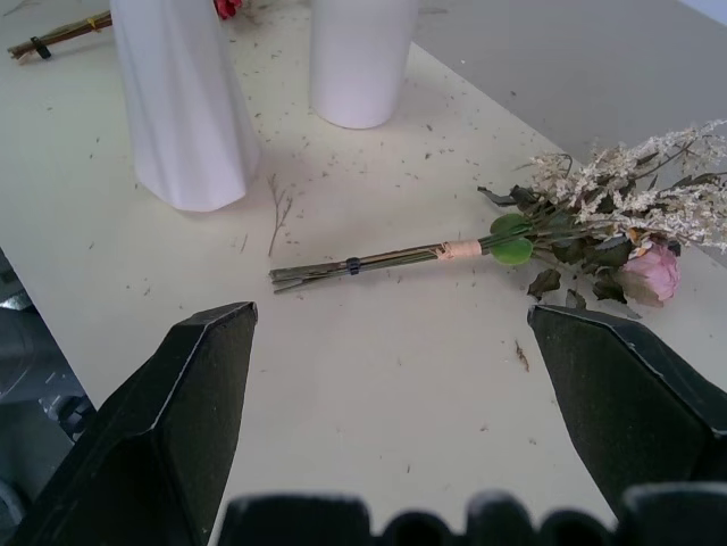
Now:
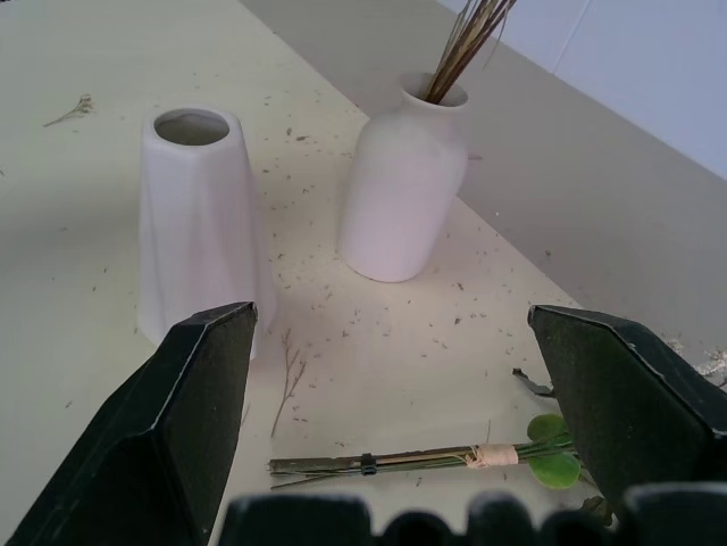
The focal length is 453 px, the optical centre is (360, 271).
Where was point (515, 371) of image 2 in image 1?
[480, 188]
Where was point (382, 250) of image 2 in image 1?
[350, 95]
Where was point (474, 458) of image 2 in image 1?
[443, 251]
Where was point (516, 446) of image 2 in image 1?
[479, 239]
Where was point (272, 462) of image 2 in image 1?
[272, 272]
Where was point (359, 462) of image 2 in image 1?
[346, 263]
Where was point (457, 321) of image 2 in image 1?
[427, 156]
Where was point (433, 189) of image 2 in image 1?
[389, 20]
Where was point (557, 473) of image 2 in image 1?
[513, 253]
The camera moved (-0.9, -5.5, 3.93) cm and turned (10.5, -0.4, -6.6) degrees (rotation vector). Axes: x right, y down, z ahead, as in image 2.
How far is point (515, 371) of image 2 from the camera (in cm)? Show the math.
In image 1: (480, 188)
Lens distortion: small
Corrected for the turn = (480, 188) rotated by (-10.5, 0.4, 6.6) degrees = (486, 286)
Parallax in y = 286 - 371 = -85 px
Pixels from centre = 286 - 271 = 15 px
Depth = (focal length * move down - pixels from centre * move ahead) / parallax = (453 * (-5.5) - 15 * 3.93) / (-85) = (-2491.5 - 58.95) / (-85) = -2550.45 / (-85) = 30.0 cm
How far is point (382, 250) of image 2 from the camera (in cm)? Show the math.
In image 1: (350, 95)
Lens distortion: small
Corrected for the turn = (350, 95) rotated by (-10.5, 0.4, 6.6) degrees = (368, 185)
Parallax in y = 185 - 250 = -65 px
Pixels from centre = 185 - 271 = -86 px
Depth = (focal length * move down - pixels from centre * move ahead) / parallax = (453 * (-5.5) - (-86) * 3.93) / (-65) = (-2491.5 - (-337.98)) / (-65) = -2153.52 / (-65) = 33.1 cm
